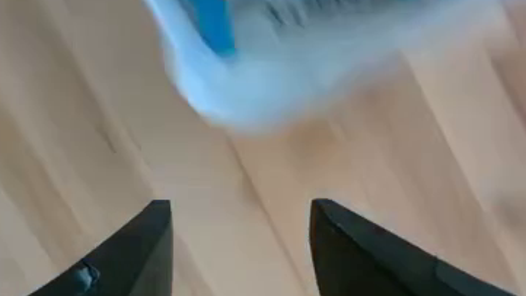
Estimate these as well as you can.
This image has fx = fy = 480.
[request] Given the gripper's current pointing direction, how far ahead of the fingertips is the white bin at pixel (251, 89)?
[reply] The approach-axis offset between the TCP and the white bin is 6.3cm.
